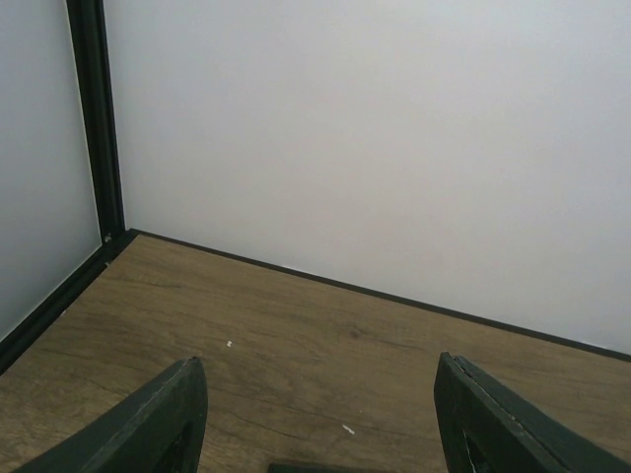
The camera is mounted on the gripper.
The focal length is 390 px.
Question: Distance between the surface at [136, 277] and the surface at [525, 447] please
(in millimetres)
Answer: about 588 millimeters

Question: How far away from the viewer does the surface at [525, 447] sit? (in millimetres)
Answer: about 55 millimeters

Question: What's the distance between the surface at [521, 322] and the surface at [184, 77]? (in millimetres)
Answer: about 662 millimeters

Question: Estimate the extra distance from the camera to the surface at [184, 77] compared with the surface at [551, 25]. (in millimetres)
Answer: about 90 millimeters

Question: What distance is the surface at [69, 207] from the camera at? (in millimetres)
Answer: about 561 millimeters

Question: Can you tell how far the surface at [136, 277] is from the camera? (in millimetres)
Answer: about 562 millimeters

